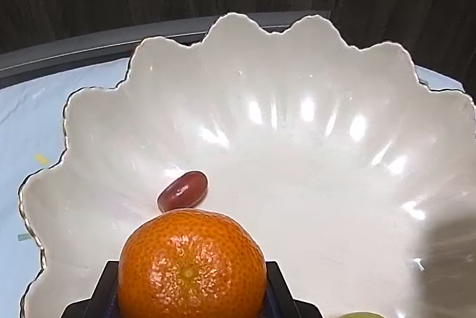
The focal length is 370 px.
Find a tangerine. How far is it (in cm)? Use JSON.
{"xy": [193, 277], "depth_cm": 9.3}
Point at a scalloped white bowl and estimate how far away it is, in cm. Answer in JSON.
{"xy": [356, 174], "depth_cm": 24.0}
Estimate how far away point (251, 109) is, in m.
0.252
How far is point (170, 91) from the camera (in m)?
0.236
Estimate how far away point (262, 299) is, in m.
0.101
